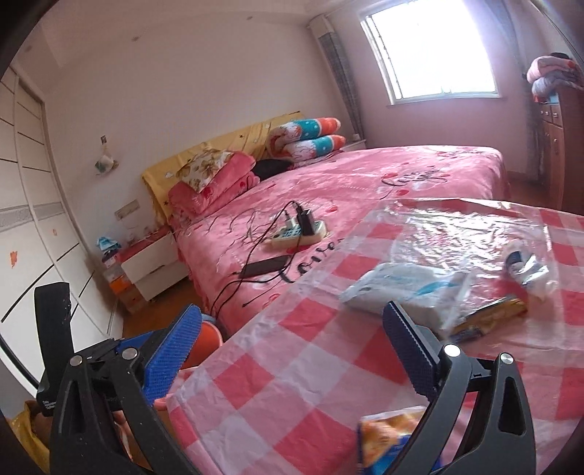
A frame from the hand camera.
Input: Camera-to-white nightstand at (153, 263) range? Measure in metres.
Output: 1.49
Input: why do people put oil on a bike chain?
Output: Oil cuts friction and wear and helps keep the chain from rusting.
Input: Say which is more distant from the camera: the surface at (268, 160) or the surface at (163, 262).
Output: surface at (268, 160)
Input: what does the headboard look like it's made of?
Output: Light-coloured wood
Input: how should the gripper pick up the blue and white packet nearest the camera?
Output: Pinch it gently near an edge so the packet doesn't get crushed or burst.
Input: I need to know which is nearer the camera, the surface at (358, 151) or the surface at (169, 244).
Output: surface at (169, 244)
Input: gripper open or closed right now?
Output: It's open, with a wide gap between the black fingers.
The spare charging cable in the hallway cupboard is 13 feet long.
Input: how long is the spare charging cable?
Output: The spare charging cable is 13 feet long.
